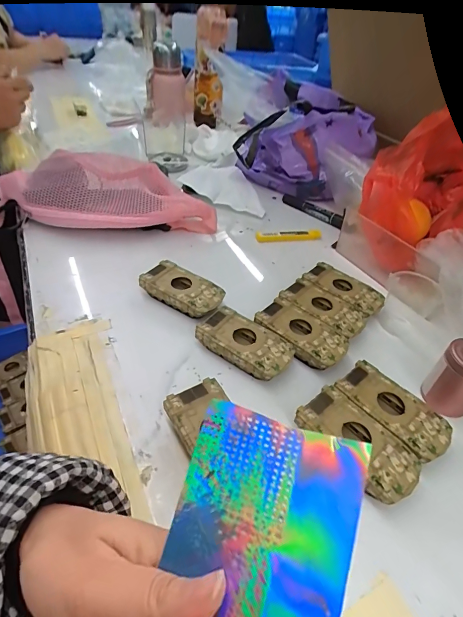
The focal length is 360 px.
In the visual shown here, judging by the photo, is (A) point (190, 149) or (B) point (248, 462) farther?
(A) point (190, 149)

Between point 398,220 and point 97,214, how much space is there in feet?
1.278

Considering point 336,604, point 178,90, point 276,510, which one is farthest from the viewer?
point 178,90

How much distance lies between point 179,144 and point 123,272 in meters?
0.450

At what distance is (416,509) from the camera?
0.277 m

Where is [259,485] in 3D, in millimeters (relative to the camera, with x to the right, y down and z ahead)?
(13, 80, 163)

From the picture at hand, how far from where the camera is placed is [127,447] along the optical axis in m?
0.298

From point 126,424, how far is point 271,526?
0.634 ft

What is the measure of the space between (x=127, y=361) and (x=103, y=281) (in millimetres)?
139

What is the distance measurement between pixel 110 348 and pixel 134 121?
0.759 meters

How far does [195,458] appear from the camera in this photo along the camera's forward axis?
0.175 meters

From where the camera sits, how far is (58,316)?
0.401 metres

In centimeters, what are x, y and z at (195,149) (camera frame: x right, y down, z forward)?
(-7.9, -35.0, 79.6)

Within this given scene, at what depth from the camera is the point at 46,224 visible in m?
0.516

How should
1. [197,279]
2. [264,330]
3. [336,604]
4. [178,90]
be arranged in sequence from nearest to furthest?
1. [336,604]
2. [264,330]
3. [197,279]
4. [178,90]

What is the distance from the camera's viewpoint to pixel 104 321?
402 millimetres

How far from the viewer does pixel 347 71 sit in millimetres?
772

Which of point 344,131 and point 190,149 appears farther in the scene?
point 190,149

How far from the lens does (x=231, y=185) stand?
644 mm

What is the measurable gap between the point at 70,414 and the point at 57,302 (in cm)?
16.1

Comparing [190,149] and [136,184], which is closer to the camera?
[136,184]

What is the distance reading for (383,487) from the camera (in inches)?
10.62

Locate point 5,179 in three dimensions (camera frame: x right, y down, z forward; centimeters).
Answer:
(-33.5, -19.1, 53.8)
